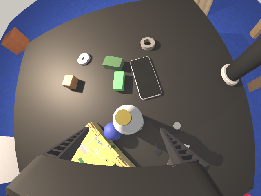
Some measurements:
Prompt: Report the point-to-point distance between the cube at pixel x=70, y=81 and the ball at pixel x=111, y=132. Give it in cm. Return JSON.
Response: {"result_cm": 24.3}

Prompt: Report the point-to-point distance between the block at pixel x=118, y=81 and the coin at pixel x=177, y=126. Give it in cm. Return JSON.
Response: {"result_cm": 24.2}

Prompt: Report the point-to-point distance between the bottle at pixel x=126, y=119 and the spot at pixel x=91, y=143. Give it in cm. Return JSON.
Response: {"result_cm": 19.3}

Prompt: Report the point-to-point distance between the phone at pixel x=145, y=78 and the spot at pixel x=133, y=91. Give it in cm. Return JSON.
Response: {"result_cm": 6.2}

